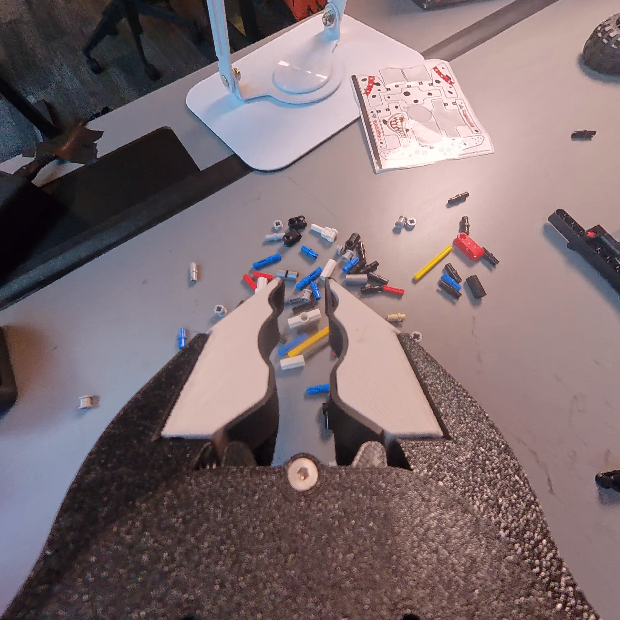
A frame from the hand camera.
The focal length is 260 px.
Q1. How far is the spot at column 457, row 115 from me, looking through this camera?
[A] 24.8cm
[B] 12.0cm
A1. A

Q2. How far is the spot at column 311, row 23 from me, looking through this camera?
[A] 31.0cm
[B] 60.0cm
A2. A

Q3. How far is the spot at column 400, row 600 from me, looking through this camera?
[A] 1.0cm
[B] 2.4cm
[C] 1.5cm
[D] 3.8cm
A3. D

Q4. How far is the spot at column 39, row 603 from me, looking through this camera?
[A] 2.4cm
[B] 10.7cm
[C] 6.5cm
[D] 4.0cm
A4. D

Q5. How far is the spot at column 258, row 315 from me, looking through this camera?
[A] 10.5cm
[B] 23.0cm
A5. A

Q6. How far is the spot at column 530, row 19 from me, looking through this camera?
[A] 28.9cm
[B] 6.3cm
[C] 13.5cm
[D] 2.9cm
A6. A

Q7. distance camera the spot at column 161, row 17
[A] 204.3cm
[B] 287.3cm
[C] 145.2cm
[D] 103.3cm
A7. C

